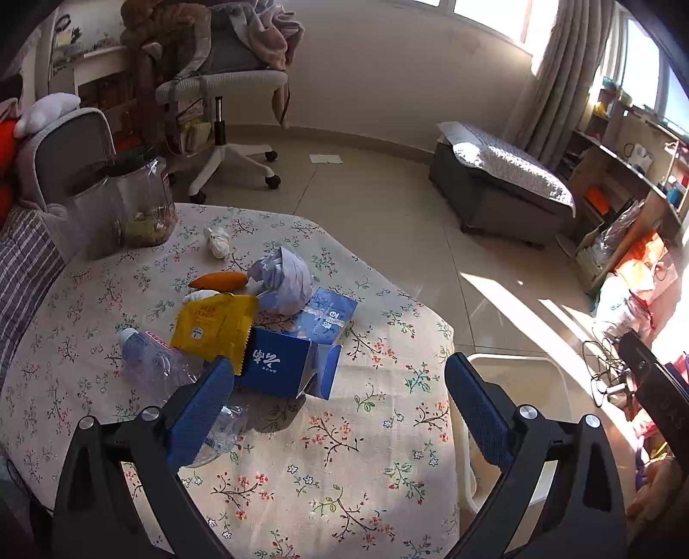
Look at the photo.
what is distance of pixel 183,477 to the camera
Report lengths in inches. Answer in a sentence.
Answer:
The range from the camera to pixel 183,477 is 6.7 in.
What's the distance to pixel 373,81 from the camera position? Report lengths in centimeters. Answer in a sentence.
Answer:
Measured from the camera, pixel 373,81 is 123.6 cm away.
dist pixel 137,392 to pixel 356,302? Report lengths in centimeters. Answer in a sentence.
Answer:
The Euclidean distance from pixel 137,392 to pixel 356,302 measures 29.2 cm.
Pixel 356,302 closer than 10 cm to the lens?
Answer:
nope
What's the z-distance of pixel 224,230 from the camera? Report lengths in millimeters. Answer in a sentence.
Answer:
The distance between the lens and pixel 224,230 is 409 mm.
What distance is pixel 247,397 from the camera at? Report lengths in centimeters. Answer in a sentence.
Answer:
In camera coordinates, pixel 247,397 has a depth of 24.2 cm.
